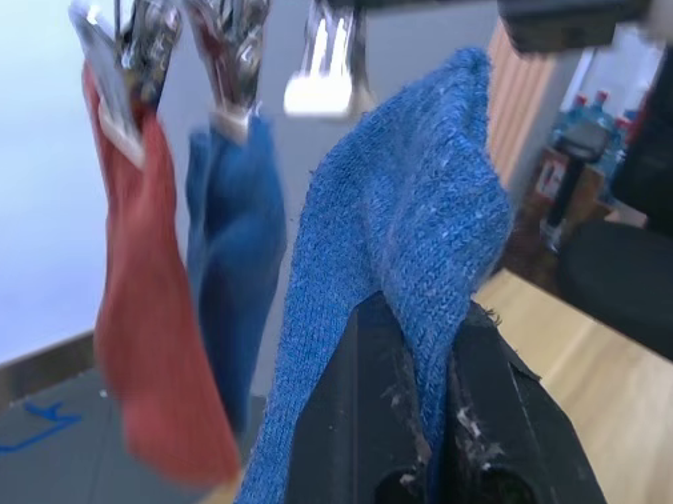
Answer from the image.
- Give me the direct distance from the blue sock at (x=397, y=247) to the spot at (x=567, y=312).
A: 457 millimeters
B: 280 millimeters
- A
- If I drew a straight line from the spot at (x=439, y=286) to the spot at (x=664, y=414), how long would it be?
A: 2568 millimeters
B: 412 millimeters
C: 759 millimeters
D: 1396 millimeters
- B
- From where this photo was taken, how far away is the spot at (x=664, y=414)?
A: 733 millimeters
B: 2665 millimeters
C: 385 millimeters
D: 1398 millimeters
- C
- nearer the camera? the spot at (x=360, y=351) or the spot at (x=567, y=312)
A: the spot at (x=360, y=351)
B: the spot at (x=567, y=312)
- A
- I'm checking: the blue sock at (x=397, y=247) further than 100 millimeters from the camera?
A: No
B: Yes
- A
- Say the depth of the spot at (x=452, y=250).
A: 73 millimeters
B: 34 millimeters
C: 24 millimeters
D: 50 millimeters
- A
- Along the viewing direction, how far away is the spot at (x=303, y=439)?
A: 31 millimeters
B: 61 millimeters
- B
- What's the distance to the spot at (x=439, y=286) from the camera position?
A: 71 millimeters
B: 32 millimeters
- A
